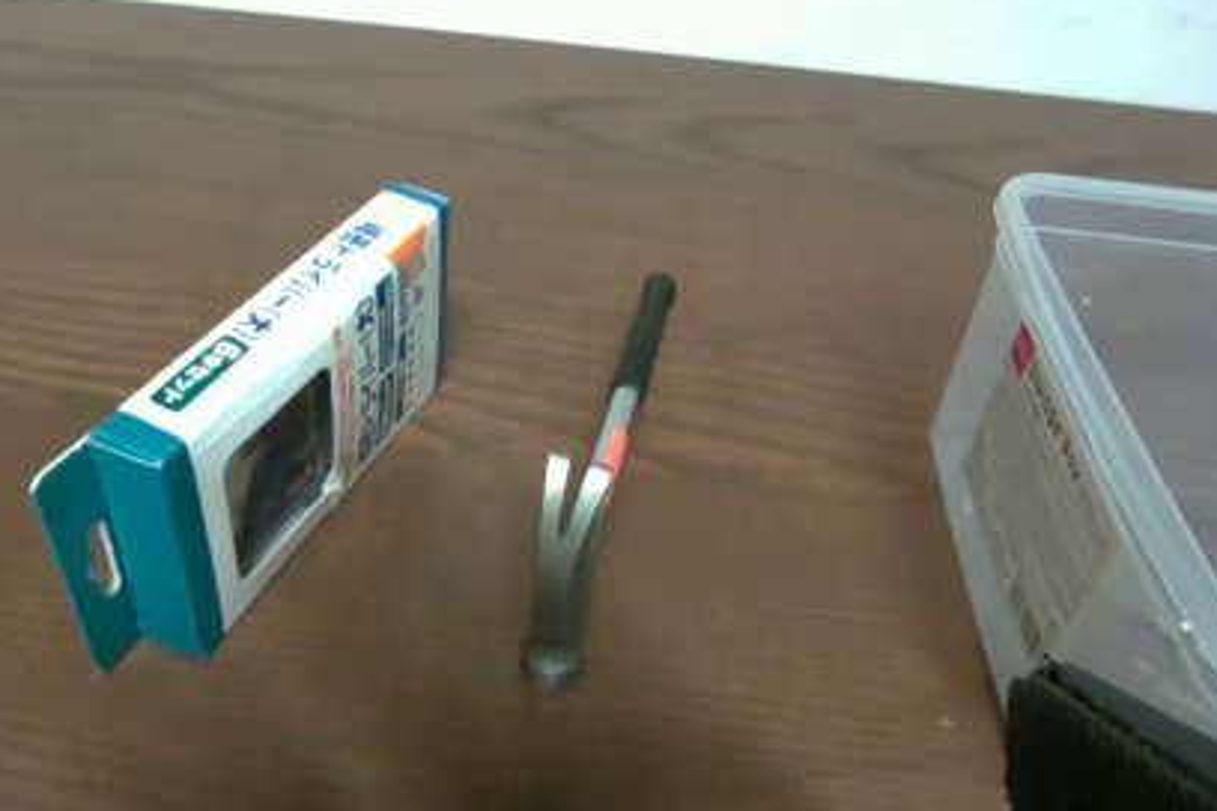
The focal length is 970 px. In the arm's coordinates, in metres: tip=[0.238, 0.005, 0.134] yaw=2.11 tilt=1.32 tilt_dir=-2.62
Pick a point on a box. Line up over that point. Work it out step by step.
Box: pixel (183, 499)
Where the gripper would land: below the picture
Gap right in the picture ≈ -0.072 m
Gap up in the picture ≈ 0.101 m
Picture right, in the arm's axes = (cos(yaw), sin(yaw)) = (cos(2.11), sin(2.11)) = (-0.513, 0.858)
Picture up, in the arm's axes = (-sin(yaw), cos(yaw)) = (-0.858, -0.513)
Move = gap right × picture right + gap up × picture up = -0.072 × (-0.513, 0.858) + 0.101 × (-0.858, -0.513) = (-0.050, -0.114) m
Goal = tip + move = (0.238, 0.005) + (-0.050, -0.114) = (0.188, -0.109) m
Distance to move = √((-0.050)² + (-0.114)²) = 0.124 m
Already lined up (within 0.02 m)? 0.124 ≥ 0.02, so no
